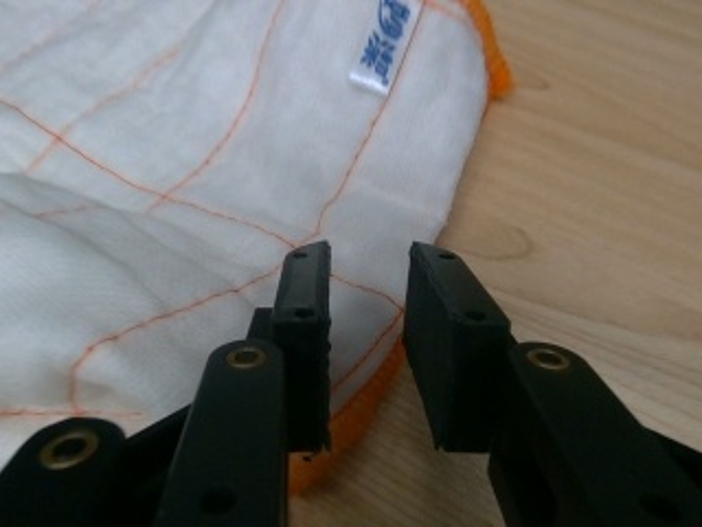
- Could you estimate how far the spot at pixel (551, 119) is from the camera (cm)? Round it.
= 16
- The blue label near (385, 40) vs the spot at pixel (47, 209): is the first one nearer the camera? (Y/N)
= N
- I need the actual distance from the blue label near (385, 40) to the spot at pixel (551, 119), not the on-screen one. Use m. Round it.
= 0.06
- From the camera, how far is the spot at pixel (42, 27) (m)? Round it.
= 0.17
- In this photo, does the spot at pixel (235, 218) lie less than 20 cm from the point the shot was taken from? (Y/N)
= Y
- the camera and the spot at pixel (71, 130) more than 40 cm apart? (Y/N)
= N
